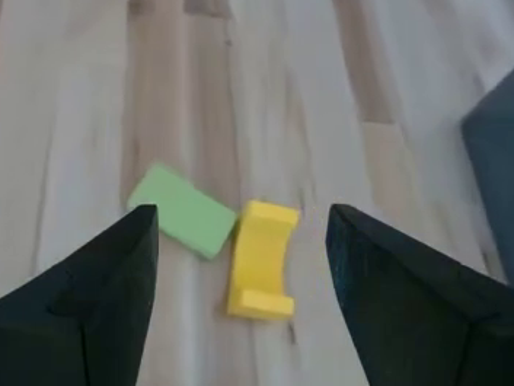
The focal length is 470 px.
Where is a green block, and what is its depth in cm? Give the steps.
Position in the image: (185, 210)
Opposite edges: (139, 182), (225, 240)
Size in the image = √((225 − 139)² + (240 − 182)²) = 104 px
Physical size ≈ 6.1 cm
Distance from the camera = focal length × physical size / size in the image = 470 × 6.1 / 104 = 27.6 cm
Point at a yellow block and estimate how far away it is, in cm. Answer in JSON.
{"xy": [261, 260], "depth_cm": 27.6}
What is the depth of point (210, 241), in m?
0.28
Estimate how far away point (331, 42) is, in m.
0.39
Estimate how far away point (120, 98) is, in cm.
32.1
